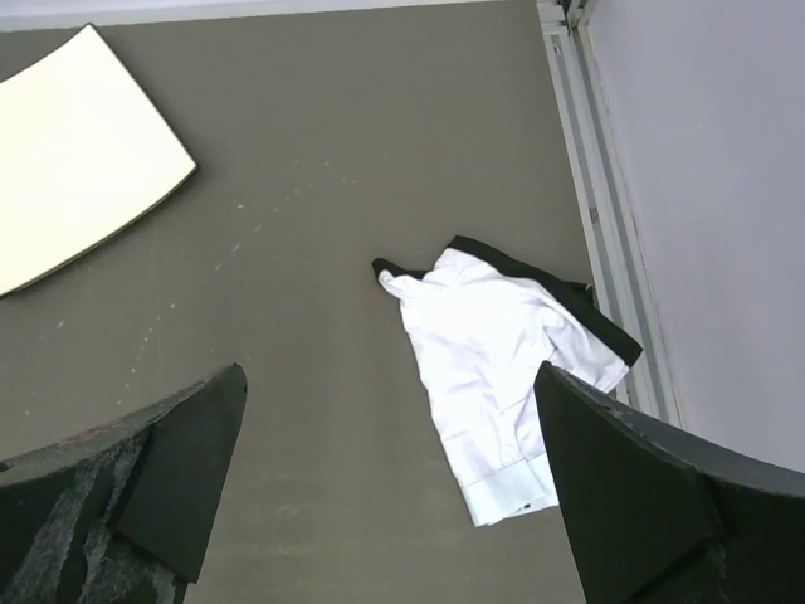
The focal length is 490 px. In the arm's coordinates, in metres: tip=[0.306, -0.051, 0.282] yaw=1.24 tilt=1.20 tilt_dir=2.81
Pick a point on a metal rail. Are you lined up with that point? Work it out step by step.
Metal rail: at (604, 214)
Spot straight below the gripper: (395, 435)
Gap right in the picture: about 0.197 m
Gap up in the picture: about 0.203 m
Picture right, in the arm's axes = (cos(yaw), sin(yaw)) = (cos(1.24), sin(1.24)) = (0.325, 0.946)
Picture up, in the arm's axes = (-sin(yaw), cos(yaw)) = (-0.946, 0.325)
Move = gap right * picture right + gap up * picture up = 0.197 * (0.325, 0.946) + 0.203 * (-0.946, 0.325) = (-0.128, 0.252) m
New position = tip + move = (0.306, -0.051) + (-0.128, 0.252) = (0.178, 0.201) m
Length of the move = sqrt((-0.128)^2 + 0.252^2) = 0.283 m
Lined up (within 0.02 m)? 0.283 >= 0.02, so no
